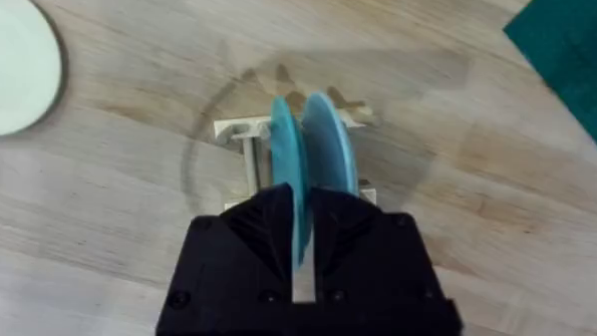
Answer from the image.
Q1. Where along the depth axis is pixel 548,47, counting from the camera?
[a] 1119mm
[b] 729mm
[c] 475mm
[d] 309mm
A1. d

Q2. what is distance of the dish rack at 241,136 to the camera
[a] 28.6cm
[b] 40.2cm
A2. a

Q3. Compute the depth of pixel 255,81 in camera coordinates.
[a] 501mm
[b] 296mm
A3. b

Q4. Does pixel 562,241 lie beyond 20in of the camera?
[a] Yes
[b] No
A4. b

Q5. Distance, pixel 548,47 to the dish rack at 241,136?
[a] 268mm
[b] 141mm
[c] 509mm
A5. a

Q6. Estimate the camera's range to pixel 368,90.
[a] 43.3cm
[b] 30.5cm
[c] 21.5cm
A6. b

